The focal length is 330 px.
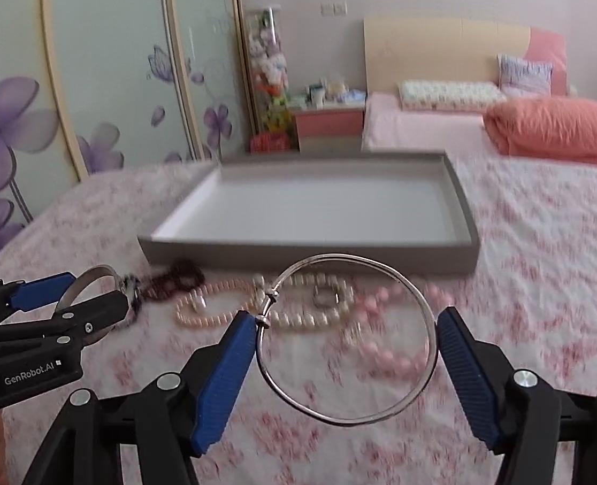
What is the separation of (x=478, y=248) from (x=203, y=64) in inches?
75.05

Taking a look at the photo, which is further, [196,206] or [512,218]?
[196,206]

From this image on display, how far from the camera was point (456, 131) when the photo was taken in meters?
1.376

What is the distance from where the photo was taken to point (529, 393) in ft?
0.192

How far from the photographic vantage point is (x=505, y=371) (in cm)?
7.1

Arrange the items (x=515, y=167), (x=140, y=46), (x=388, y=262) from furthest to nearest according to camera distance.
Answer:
1. (x=140, y=46)
2. (x=515, y=167)
3. (x=388, y=262)

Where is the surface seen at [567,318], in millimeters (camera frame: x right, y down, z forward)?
(203, 62, 186)

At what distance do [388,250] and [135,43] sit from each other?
1.506 m

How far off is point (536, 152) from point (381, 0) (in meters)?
1.549

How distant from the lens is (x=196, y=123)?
5.564ft

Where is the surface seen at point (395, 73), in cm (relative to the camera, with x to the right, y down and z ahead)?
(62.1, -113.6, 193.7)

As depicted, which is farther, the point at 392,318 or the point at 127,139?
the point at 127,139

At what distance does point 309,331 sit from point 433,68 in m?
2.202

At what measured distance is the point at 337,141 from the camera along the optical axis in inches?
80.37

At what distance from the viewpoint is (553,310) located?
0.196 metres

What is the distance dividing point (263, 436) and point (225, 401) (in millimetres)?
111

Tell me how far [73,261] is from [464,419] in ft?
1.497

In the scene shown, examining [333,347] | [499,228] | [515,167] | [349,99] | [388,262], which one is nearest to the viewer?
[333,347]

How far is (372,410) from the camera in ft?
0.573

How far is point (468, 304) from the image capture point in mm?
225

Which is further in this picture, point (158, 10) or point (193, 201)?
point (158, 10)

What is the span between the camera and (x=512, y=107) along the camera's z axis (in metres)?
1.019

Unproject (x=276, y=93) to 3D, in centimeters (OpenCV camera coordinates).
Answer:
(-17.3, -101.5, 211.3)
